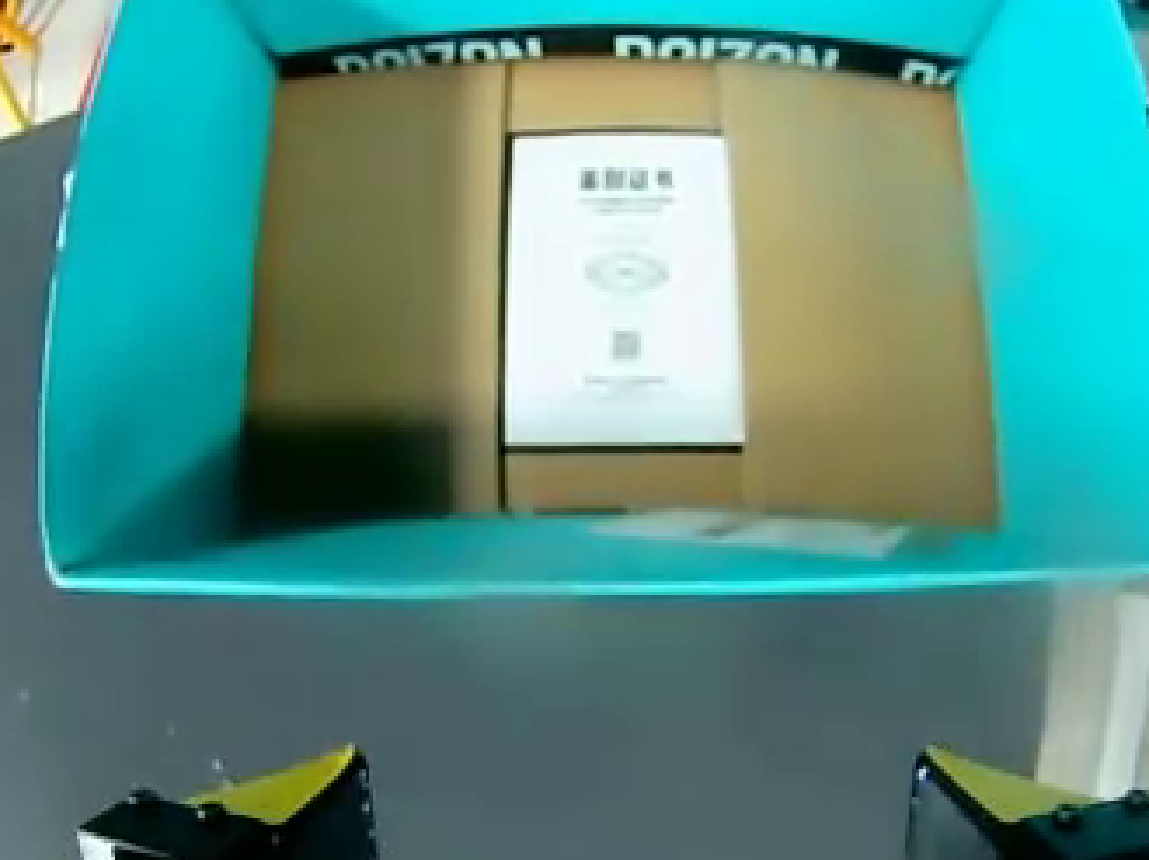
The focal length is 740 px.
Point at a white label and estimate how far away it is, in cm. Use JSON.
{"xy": [624, 353], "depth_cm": 34.7}
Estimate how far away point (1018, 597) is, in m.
0.351
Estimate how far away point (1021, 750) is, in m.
0.354
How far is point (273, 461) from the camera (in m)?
0.339
